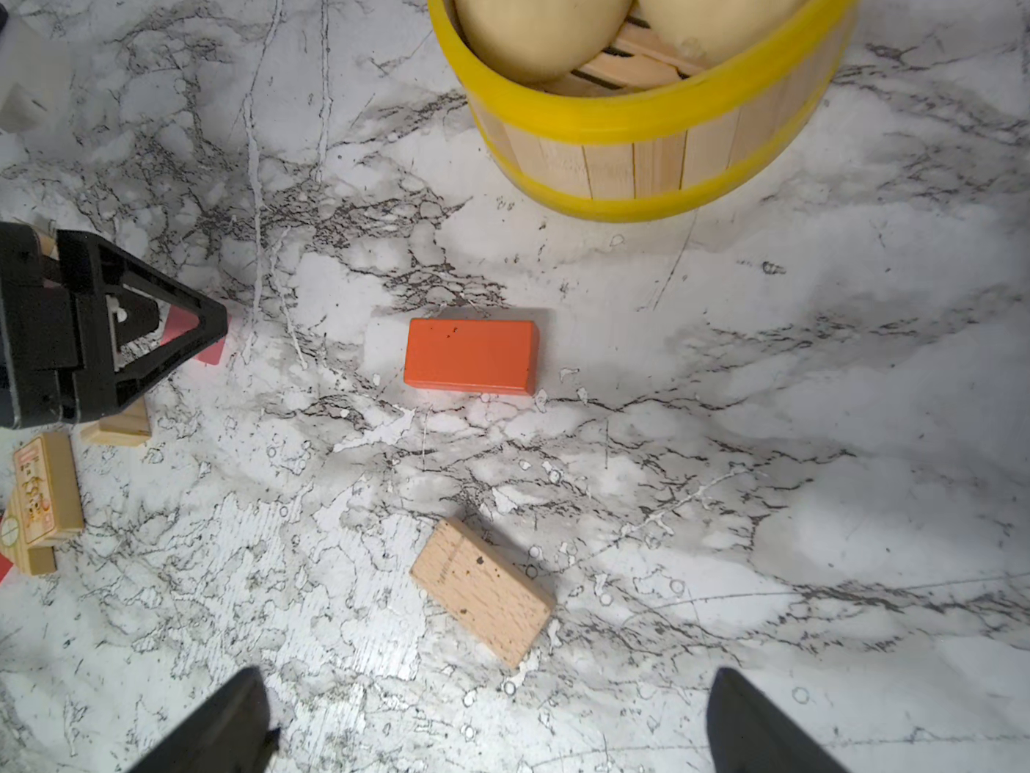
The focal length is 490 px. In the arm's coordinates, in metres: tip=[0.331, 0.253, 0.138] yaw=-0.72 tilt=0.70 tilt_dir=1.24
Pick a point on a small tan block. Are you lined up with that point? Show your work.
Small tan block: at (498, 604)
Going straight down, the gripper lands at: (573, 594)
Gap right in the image ≈ -0.029 m
Gap up in the image ≈ -0.002 m
Image right, in the arm's axes = (cos(yaw), sin(yaw)) = (cos(-0.72), sin(-0.72)) = (0.752, -0.659)
Image up, in the arm's axes = (-sin(yaw), cos(yaw)) = (0.659, 0.752)
Move = gap right × image right + gap up × image up = -0.029 × (0.752, -0.659) + (-0.002) × (0.659, 0.752) = (-0.023, 0.018) m
New position = tip + move = (0.331, 0.253) + (-0.023, 0.018) = (0.308, 0.271) m
Distance to move = √((-0.023)² + 0.018²) = 0.029 m
Lined up (within 0.02 m)? 0.029 ≥ 0.02, so no
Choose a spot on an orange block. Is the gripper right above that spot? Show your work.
Orange block: at (464, 356)
Going straight down, the gripper lands at: (573, 594)
Gap right in the image ≈ -0.043 m
Gap up in the image ≈ 0.098 m
Image right, in the arm's axes = (cos(yaw), sin(yaw)) = (cos(-0.72), sin(-0.72)) = (0.752, -0.659)
Image up, in the arm's axes = (-sin(yaw), cos(yaw)) = (0.659, 0.752)
Move = gap right × image right + gap up × image up = -0.043 × (0.752, -0.659) + 0.098 × (0.659, 0.752) = (0.032, 0.102) m
New position = tip + move = (0.331, 0.253) + (0.032, 0.102) = (0.363, 0.355) m
Distance to move = √(0.032² + 0.102²) = 0.107 m
Lined up (within 0.02 m)? 0.107 ≥ 0.02, so no
